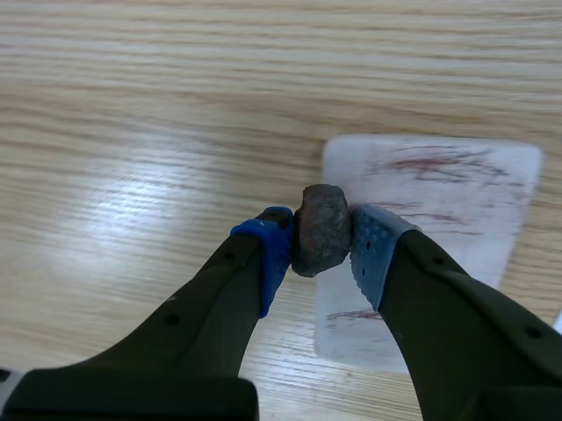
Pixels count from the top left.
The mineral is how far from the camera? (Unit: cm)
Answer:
12.2 cm
